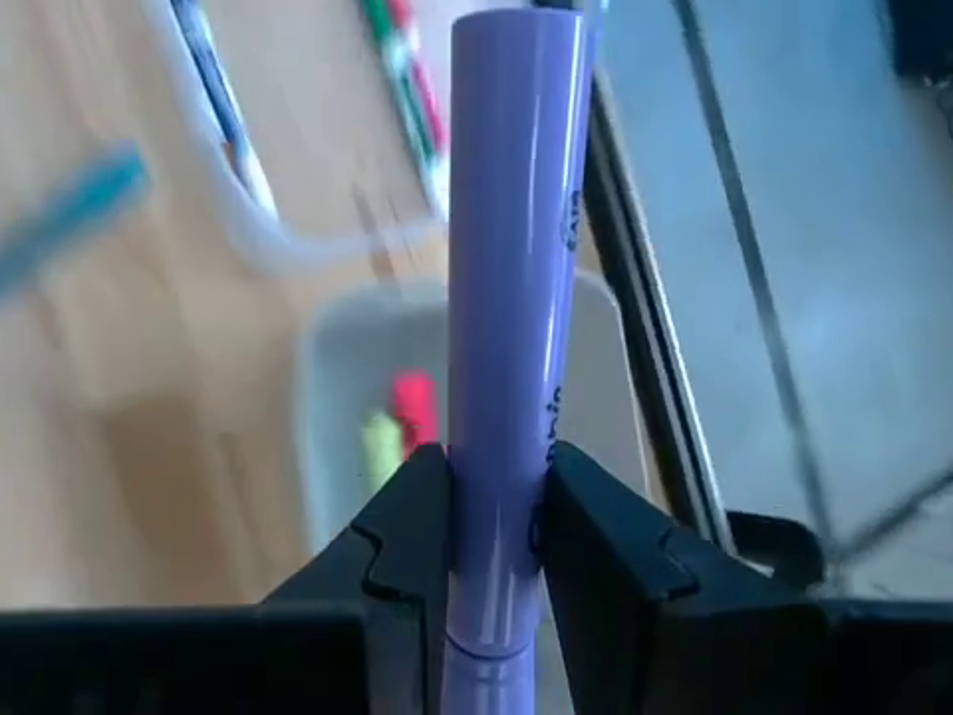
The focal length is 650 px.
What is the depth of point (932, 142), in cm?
220.9
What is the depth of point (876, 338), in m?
1.95
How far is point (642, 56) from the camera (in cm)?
161.4
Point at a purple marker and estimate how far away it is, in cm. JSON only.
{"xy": [519, 48], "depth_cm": 7.3}
